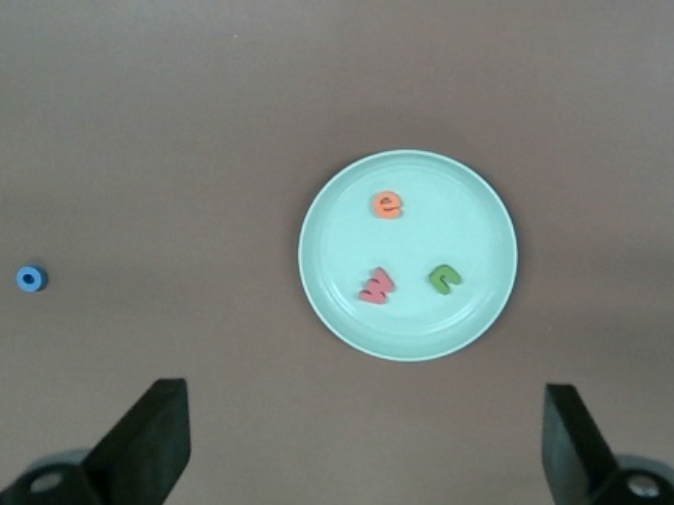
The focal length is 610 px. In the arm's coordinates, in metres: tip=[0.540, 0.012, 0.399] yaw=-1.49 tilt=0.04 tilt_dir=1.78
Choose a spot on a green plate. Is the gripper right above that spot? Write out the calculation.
Green plate: pixel (407, 175)
Where the gripper would land: (410, 189)
Gap right in the image: about -0.002 m
Gap up in the image: about 0.014 m
Image right, in the arm's axes = (cos(yaw), sin(yaw)) = (cos(-1.49), sin(-1.49)) = (0.081, -0.997)
Image up, in the arm's axes = (-sin(yaw), cos(yaw)) = (0.997, 0.081)
Move = gap right * image right + gap up * image up = -0.002 * (0.081, -0.997) + 0.014 * (0.997, 0.081) = (0.014, 0.003) m
New position = tip + move = (0.540, 0.012) + (0.014, 0.003) = (0.554, 0.015) m
Length of the move = sqrt(0.014^2 + 0.003^2) = 0.014 m
Lined up (within 0.02 m)? 0.014 < 0.02, so yes
